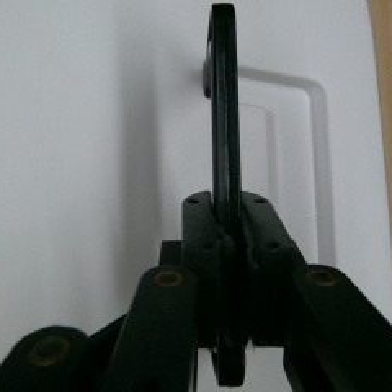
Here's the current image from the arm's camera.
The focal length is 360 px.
**Question:** Is it more than 5 in from the camera to the spot at pixel x=170, y=275?
**Answer:** Nope.

**Question:** Is it more than 20 in from the camera to the white lid at x=77, y=164?
**Answer:** Nope.

**Question:** Is it more than 20 in from the camera to the spot at pixel x=67, y=132?
**Answer:** Nope.

**Question:** Is it more than 20 in from the camera to the spot at pixel x=131, y=75?
**Answer:** Nope.

**Question:** Is it more than 3 in from the camera to the spot at pixel x=116, y=102?
**Answer:** Yep.

**Question:** Is it more than 4 in from the camera to the spot at pixel x=90, y=94?
**Answer:** Yep.

